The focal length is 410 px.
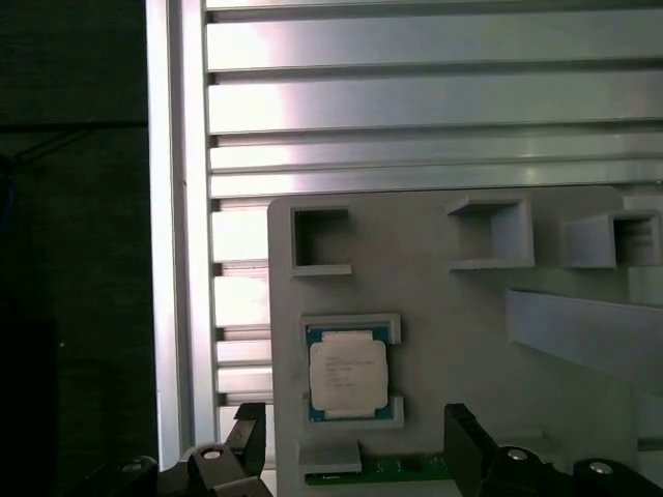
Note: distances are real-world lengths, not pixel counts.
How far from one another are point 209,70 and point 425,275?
0.185 metres

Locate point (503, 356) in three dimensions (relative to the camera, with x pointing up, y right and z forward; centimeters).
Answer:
(-6.3, 10.5, 24.6)

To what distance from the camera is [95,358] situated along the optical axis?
1081 mm

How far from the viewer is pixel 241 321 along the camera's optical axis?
0.254m

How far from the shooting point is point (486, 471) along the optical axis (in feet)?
0.344

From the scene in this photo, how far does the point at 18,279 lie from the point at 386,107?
1.218 metres

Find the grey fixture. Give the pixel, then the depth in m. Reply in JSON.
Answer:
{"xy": [457, 312], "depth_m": 0.247}

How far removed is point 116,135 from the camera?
3.640ft

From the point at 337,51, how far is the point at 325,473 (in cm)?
25.0

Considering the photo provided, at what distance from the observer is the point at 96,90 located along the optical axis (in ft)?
3.665

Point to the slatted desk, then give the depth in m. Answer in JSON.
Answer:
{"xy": [414, 103], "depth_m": 0.257}

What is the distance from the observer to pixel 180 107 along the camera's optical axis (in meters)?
0.260

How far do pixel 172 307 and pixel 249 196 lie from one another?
8.3 cm

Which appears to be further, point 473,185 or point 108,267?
point 108,267

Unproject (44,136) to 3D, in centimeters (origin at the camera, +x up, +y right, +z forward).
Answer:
(29.6, -72.5, 103.2)

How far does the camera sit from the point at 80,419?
107.3 cm

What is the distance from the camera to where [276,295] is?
9.74 inches

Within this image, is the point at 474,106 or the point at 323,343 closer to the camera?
the point at 323,343

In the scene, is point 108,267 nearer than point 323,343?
No
